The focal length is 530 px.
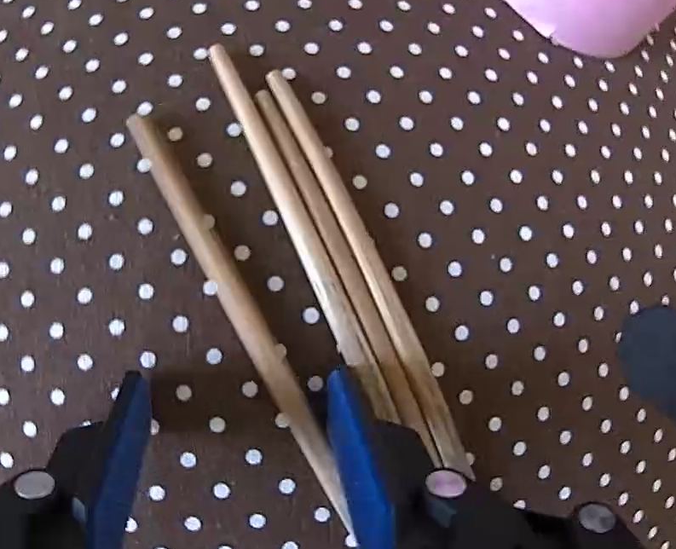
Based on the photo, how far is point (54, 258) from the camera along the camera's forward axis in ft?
0.402

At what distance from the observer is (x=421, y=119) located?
148mm

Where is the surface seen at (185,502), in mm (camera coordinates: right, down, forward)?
(-36, 58, 120)

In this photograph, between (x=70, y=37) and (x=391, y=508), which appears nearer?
(x=391, y=508)

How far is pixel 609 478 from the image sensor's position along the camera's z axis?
142mm

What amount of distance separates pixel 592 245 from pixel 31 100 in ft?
0.578

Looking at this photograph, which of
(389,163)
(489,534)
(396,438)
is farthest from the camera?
(389,163)

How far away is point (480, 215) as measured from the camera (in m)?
0.147

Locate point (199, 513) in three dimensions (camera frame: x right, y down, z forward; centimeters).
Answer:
(-3.3, 6.1, 12.0)

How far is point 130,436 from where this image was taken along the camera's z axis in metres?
0.096

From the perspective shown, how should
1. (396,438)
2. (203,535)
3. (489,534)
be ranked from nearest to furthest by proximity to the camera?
1. (489,534)
2. (396,438)
3. (203,535)

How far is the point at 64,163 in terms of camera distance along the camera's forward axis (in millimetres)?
127

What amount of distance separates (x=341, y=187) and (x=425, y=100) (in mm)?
42

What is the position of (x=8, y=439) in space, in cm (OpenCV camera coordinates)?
(-8.4, 4.5, 11.3)

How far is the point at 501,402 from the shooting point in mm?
139

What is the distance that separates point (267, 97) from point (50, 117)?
6.3 centimetres

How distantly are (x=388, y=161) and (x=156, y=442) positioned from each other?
0.318ft

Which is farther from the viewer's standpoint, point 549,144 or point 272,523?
point 549,144

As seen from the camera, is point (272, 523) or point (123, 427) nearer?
point (123, 427)

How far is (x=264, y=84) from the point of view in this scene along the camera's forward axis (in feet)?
0.464

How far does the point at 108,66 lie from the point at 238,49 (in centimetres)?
3.9

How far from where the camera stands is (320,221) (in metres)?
0.134

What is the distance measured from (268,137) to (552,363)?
10.3 centimetres
